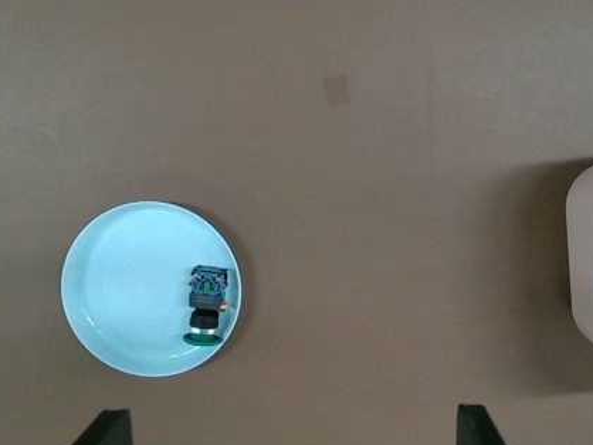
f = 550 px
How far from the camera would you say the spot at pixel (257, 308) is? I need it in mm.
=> 591 millimeters.
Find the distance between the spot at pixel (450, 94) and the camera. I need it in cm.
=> I'd say 55.4 centimeters.
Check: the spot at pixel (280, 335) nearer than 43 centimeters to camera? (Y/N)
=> N
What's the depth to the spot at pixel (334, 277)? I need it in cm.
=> Depth: 58.3 centimeters.
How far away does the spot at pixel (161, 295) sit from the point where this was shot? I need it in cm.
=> Around 59.2 centimeters.
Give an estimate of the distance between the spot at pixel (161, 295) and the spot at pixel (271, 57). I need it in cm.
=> It's about 27.4 centimeters.
